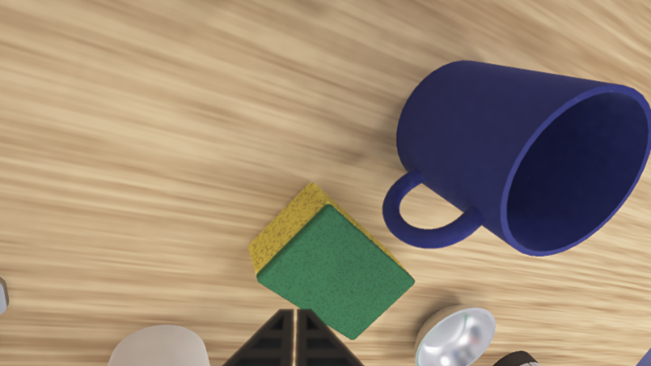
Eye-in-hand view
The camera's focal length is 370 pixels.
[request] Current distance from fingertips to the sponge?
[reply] ~99 millimeters.
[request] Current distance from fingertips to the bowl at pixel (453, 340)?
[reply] ~276 millimeters.
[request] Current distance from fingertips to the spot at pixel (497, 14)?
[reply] ~212 millimeters.
